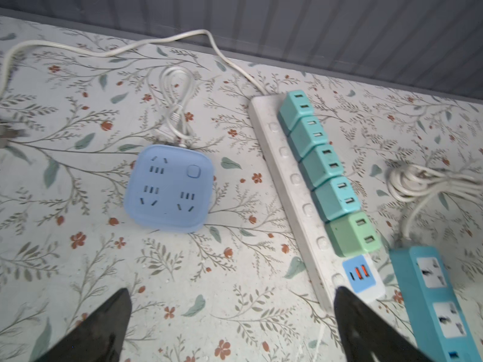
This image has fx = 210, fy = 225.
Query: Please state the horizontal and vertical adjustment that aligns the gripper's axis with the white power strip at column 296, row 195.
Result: Right: 0.089 m, then down: 0.051 m.
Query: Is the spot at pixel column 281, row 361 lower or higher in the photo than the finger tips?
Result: Lower.
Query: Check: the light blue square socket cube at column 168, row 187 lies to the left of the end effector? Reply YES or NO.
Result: YES.
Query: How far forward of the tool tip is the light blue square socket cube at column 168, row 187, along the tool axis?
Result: About 0.157 m.
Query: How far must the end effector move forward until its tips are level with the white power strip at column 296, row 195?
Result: About 0.177 m.
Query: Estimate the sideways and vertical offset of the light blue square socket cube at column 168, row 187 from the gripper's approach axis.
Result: Left: 0.073 m, then down: 0.028 m.
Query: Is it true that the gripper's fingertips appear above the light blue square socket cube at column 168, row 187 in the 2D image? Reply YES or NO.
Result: NO.
